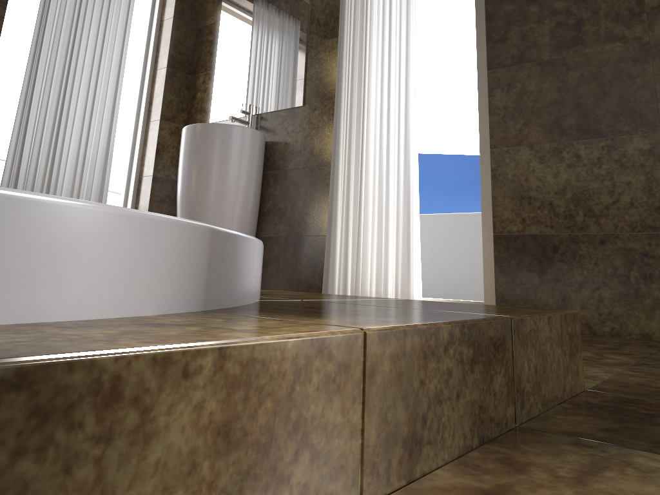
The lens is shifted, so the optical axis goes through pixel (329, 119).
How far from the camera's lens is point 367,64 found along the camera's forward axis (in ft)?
9.39

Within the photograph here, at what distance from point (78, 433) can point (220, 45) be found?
3521 millimetres

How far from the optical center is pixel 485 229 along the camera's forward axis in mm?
2414

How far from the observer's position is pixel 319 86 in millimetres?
3058

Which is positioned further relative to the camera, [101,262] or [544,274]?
[544,274]

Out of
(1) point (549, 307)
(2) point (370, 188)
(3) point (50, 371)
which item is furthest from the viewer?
(2) point (370, 188)

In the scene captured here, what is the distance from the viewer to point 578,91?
87.4 inches

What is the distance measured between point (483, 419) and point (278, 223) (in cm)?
246

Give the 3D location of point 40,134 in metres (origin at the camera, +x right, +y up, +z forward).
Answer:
(-1.48, -0.08, 2.86)

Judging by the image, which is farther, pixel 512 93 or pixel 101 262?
pixel 512 93

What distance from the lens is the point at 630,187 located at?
2.03m

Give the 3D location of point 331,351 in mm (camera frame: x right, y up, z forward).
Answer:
(1, -168, 402)

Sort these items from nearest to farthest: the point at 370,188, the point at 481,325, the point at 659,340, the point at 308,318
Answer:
the point at 308,318 → the point at 481,325 → the point at 659,340 → the point at 370,188

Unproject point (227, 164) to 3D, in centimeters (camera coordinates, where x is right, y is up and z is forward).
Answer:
(-52, -23, 284)

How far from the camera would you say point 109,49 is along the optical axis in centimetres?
327

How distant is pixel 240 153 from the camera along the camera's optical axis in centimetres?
289

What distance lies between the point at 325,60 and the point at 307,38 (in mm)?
207

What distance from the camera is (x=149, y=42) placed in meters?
3.78

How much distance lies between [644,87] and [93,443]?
88.3 inches

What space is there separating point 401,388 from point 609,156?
74.9 inches

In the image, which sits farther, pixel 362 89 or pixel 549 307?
pixel 362 89

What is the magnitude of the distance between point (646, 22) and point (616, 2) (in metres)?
0.15

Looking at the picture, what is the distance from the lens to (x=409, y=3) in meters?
2.78
